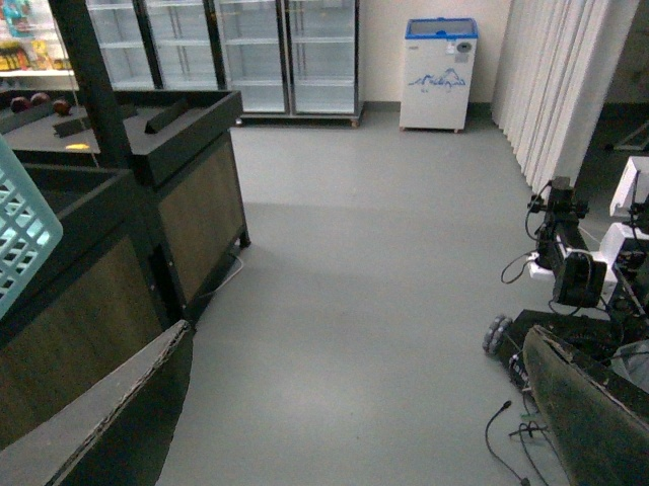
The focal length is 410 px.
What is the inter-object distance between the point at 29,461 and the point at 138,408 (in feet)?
0.06

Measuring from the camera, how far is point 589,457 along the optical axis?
79 mm

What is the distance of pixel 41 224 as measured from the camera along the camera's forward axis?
20.01 inches

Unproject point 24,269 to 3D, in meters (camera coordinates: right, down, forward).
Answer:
(-0.357, 0.026, 0.476)

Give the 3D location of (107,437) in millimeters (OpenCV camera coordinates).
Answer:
(-36, 32, 67)

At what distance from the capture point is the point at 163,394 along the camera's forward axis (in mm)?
84

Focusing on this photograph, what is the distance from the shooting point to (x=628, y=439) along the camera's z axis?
0.07 m

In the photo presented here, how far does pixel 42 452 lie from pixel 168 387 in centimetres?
2.7

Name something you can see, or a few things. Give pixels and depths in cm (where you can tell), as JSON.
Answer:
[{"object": "white chest freezer", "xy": [436, 76]}, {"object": "dark display stand", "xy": [194, 193]}, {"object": "basket", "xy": [20, 233], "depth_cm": 44.3}]

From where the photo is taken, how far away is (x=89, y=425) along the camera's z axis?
0.215ft

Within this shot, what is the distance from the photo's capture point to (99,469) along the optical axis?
66 mm

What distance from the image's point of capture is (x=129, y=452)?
0.07 m

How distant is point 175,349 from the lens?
88 millimetres

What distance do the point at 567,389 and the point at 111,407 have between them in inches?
3.51
